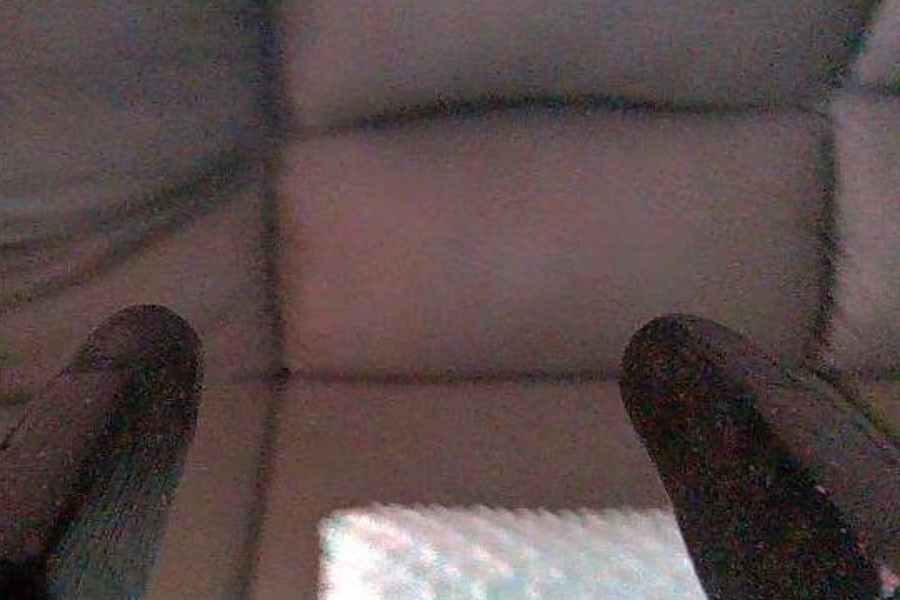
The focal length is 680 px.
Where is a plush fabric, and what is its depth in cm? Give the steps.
Pixel: (672, 2)
Edge pixels: (279, 15), (864, 15)
Span in pixels = 864 − 279 = 585 px
True span ≈ 49.7 cm
Distance from the camera = focal length × true span / span in pixels = 680 × 49.7 / 585 = 57.8 cm
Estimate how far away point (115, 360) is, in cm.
8.1
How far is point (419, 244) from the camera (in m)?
0.605
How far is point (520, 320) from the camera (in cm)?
61.5
